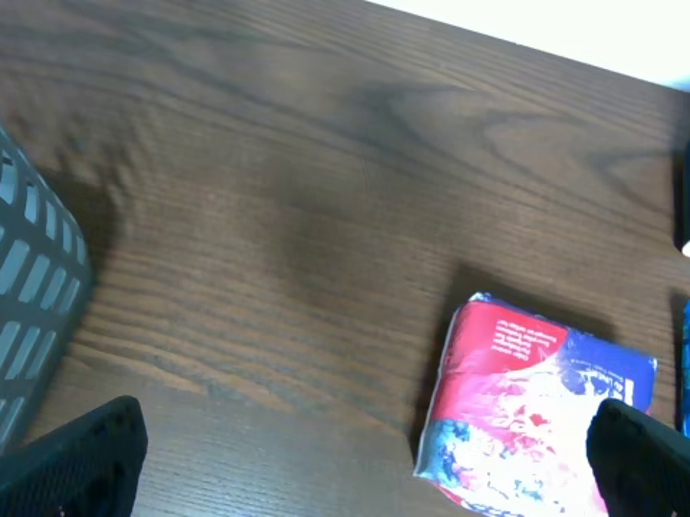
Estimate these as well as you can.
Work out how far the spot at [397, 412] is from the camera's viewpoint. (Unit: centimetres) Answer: 32 centimetres
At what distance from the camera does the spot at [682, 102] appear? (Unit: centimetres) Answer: 43 centimetres
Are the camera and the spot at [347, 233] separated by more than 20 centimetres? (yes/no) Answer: Yes
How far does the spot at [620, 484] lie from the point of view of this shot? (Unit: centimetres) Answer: 8 centimetres
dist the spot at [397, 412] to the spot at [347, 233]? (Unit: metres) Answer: 0.13 metres
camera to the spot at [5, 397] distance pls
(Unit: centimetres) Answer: 26 centimetres
